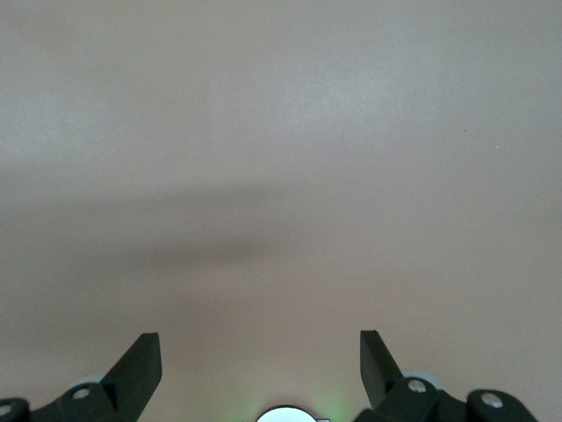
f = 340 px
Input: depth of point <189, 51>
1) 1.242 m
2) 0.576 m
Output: 2
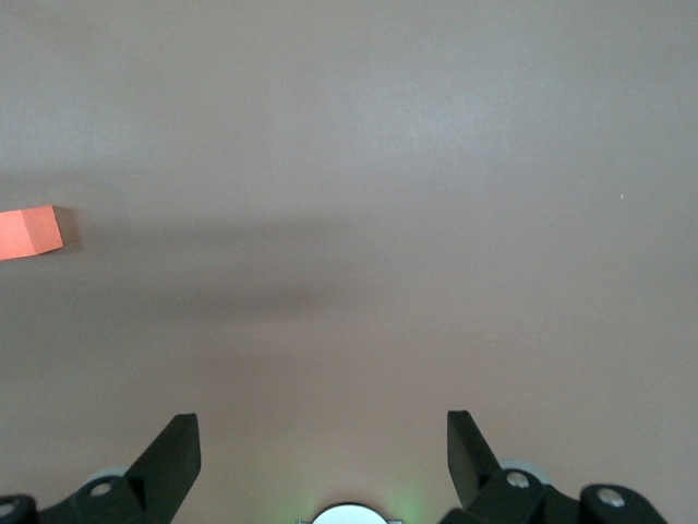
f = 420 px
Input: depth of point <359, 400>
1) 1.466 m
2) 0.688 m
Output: 2
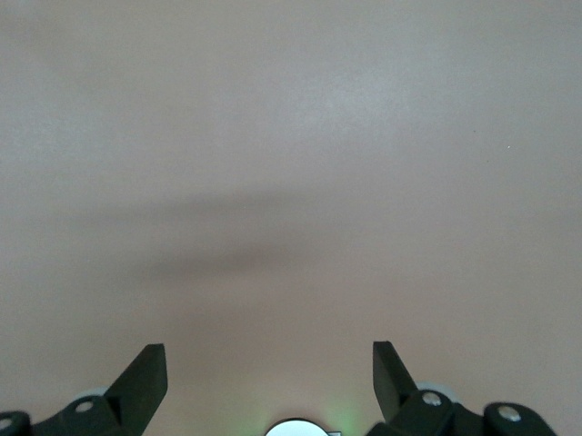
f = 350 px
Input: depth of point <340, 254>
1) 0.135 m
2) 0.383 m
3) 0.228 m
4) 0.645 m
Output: 4
